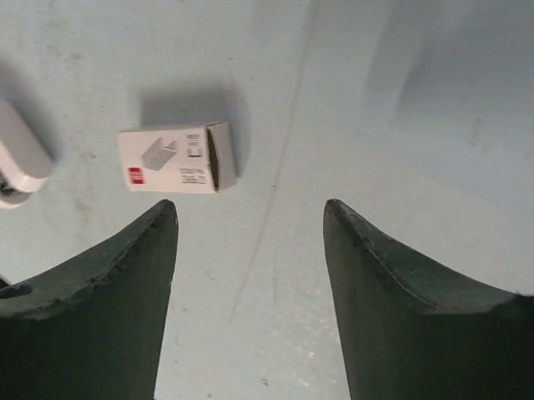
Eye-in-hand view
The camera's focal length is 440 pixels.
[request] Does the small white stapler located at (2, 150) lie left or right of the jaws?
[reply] Left.
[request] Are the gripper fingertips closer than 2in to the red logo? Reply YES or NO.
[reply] NO.
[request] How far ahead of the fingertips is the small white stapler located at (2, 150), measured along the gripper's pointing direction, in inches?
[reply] 3.2in.
